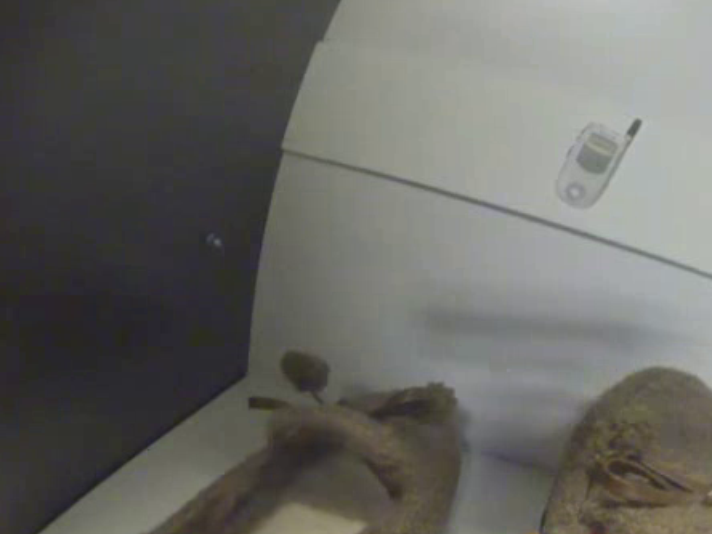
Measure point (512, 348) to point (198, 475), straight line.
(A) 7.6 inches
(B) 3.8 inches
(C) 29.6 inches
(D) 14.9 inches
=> (A) 7.6 inches
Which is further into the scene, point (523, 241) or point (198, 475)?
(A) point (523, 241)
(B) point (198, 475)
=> (A) point (523, 241)
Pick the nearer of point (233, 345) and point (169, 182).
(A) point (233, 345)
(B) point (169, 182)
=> (B) point (169, 182)
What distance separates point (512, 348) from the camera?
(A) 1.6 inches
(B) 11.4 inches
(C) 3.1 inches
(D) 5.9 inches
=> (B) 11.4 inches
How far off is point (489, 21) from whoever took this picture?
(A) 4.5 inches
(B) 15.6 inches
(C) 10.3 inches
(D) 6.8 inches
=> (C) 10.3 inches
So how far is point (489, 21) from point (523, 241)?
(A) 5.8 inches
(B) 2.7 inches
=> (A) 5.8 inches
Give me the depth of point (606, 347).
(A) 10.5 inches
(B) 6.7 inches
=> (A) 10.5 inches
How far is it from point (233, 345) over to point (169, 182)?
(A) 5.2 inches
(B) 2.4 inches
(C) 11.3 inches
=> (A) 5.2 inches
